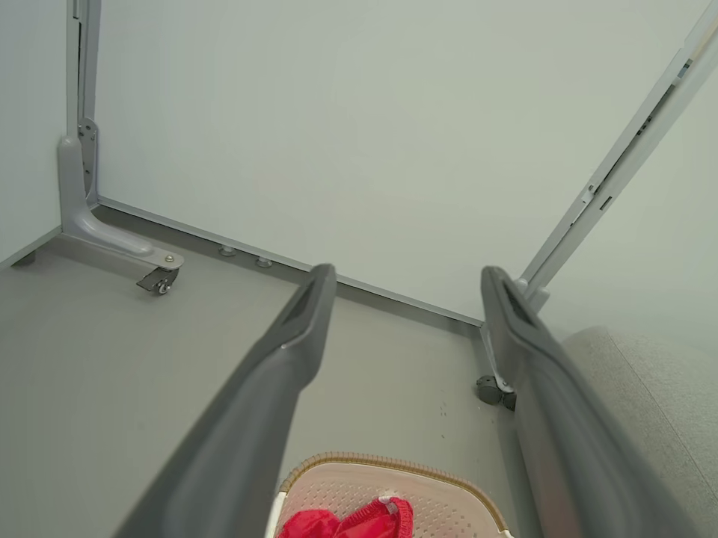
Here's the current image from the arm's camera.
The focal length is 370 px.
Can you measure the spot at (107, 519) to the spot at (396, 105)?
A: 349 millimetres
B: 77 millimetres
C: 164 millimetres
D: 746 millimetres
D

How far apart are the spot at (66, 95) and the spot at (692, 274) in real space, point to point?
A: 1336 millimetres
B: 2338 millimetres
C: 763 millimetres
A

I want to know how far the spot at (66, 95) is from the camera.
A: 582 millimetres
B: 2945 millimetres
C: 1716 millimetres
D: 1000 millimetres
A

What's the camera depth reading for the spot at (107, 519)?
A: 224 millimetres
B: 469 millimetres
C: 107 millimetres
B

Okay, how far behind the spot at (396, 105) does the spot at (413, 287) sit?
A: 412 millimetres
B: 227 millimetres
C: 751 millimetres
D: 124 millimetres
B

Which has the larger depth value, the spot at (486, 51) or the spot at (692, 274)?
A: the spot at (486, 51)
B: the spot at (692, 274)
B

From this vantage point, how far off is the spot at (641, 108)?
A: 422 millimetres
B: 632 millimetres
B

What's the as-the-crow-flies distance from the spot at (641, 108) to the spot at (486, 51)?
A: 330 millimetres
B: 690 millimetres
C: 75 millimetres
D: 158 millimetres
A

